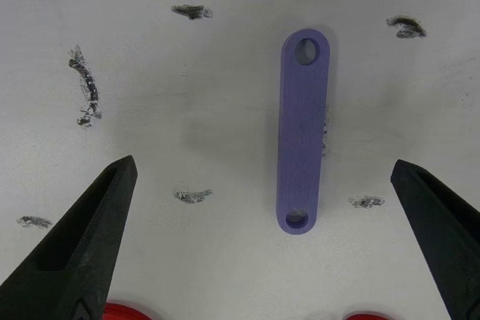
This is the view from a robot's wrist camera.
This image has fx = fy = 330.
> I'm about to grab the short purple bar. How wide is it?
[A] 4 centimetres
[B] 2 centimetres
[B]
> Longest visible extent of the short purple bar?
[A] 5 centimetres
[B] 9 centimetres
[B]
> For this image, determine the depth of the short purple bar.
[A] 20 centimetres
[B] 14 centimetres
[B]
